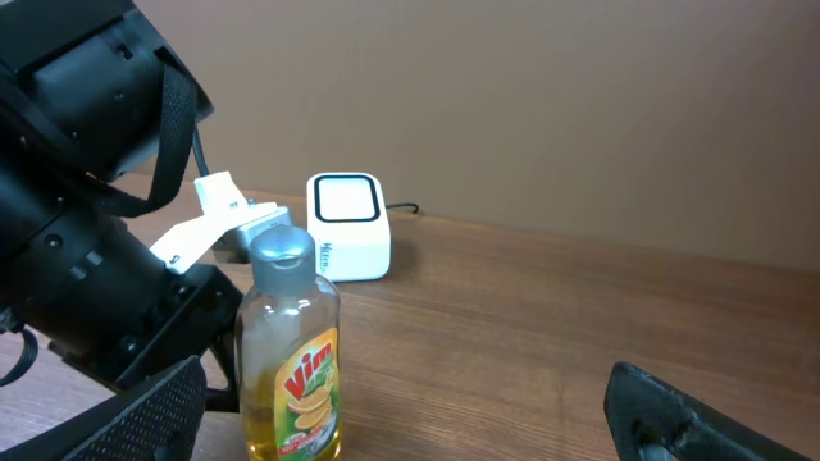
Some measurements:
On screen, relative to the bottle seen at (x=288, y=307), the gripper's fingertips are lower.
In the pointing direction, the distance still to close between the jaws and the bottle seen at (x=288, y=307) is 8.8cm.
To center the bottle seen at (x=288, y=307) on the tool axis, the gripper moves 5.5cm left and 4.2cm down.
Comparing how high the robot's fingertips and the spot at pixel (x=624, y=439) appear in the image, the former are higher.
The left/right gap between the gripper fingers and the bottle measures 5.5cm left.
